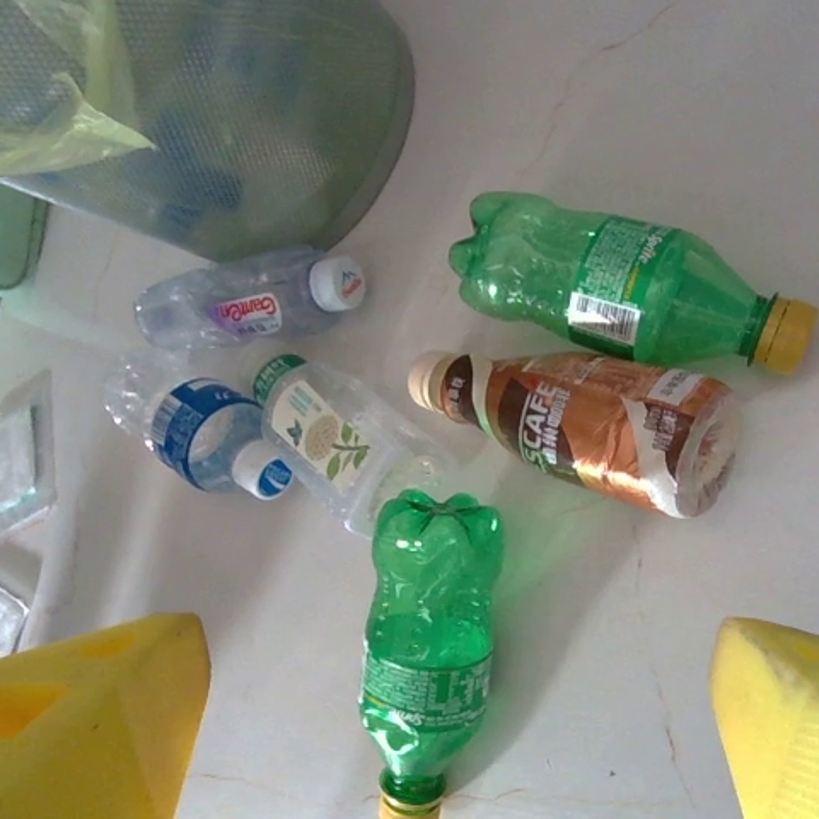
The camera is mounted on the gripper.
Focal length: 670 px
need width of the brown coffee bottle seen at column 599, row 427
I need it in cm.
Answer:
Something like 5.5 cm.
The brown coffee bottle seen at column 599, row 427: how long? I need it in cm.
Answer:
Looks like 16.3 cm.
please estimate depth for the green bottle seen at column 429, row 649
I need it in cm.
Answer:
29.5 cm from the camera.
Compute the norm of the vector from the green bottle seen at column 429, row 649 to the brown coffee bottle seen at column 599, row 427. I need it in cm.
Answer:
About 12.3 cm, straight-line.
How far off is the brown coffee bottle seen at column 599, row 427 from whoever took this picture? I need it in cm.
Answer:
That's 26.7 cm.
